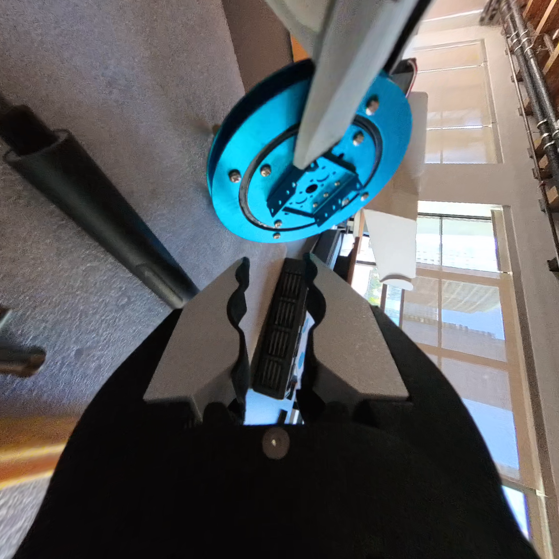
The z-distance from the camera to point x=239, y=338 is 8 cm.
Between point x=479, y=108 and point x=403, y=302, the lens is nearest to point x=403, y=302.
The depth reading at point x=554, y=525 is 215 cm.
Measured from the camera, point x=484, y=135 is 439 cm away.
